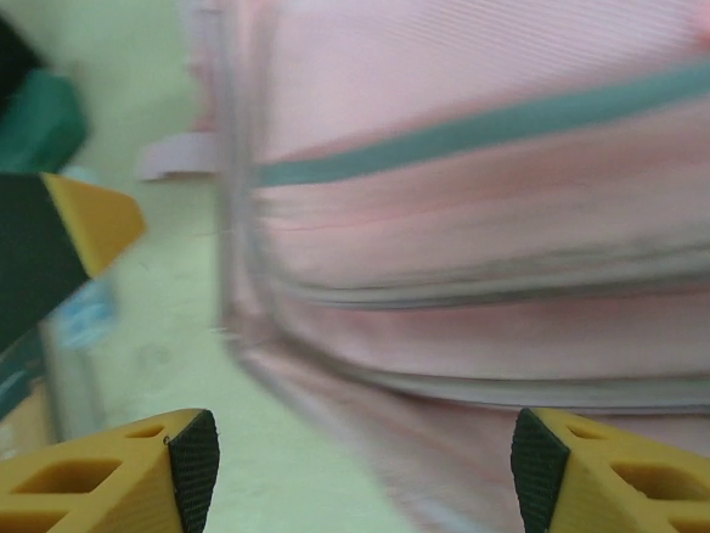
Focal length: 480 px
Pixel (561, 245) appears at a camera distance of 127 millimeters.
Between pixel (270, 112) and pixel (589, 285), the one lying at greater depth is pixel (270, 112).
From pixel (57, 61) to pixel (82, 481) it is 462 millimeters.
